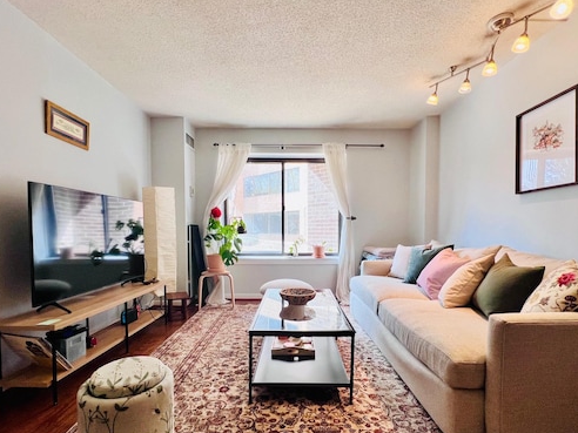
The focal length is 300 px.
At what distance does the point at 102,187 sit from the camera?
289 cm

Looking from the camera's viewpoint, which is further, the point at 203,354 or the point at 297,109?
the point at 297,109

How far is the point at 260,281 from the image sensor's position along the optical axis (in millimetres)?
4279

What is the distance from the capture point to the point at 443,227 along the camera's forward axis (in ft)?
12.1

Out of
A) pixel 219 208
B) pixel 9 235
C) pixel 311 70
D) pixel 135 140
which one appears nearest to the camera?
pixel 9 235

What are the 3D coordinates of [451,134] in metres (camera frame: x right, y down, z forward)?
(1.91, -0.94, 3.55)

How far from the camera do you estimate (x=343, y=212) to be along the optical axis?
428 cm

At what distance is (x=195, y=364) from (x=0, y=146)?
1.88m

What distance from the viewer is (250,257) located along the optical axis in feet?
14.3

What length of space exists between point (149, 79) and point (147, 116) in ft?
3.46

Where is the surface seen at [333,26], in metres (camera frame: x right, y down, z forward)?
(0.30, -1.28, 2.13)

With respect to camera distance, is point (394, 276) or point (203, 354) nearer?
point (203, 354)

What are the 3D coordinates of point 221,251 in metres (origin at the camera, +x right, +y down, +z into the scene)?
(-0.90, 0.49, 3.92)

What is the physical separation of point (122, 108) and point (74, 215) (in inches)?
64.7

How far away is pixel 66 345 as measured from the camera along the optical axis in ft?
5.94

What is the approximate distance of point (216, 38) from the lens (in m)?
2.28

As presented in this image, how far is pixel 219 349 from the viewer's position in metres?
2.40

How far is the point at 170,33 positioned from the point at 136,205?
155cm

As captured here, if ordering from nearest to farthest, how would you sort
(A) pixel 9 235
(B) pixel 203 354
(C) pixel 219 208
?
(A) pixel 9 235
(B) pixel 203 354
(C) pixel 219 208

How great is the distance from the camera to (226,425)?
1459 millimetres

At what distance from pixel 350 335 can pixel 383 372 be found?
64cm

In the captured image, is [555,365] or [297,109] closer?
[555,365]

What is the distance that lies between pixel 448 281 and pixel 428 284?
0.28m
